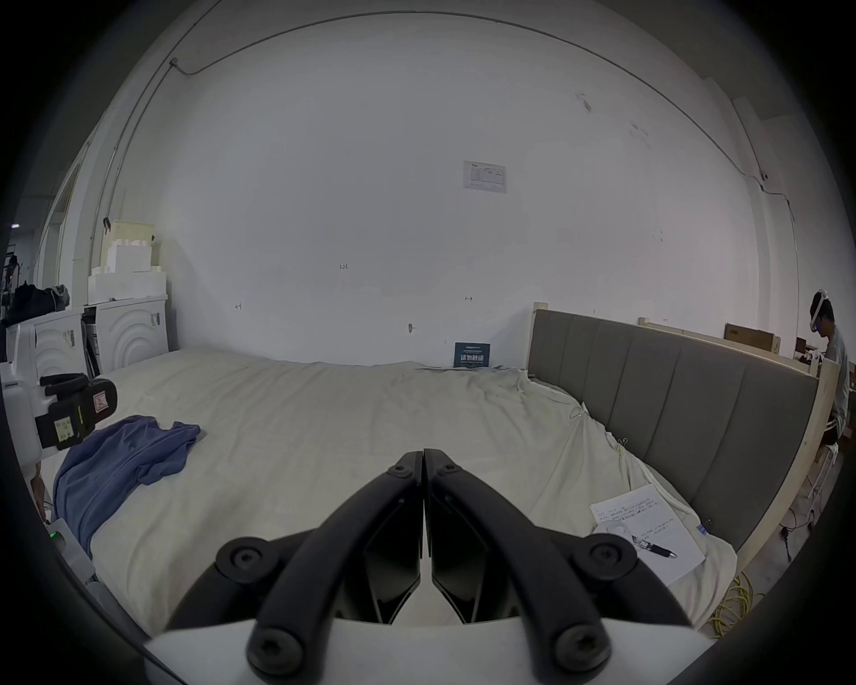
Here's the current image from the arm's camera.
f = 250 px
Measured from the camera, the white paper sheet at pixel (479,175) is 1074 millimeters away.
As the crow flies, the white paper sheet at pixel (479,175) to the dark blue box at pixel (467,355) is 912 millimeters.
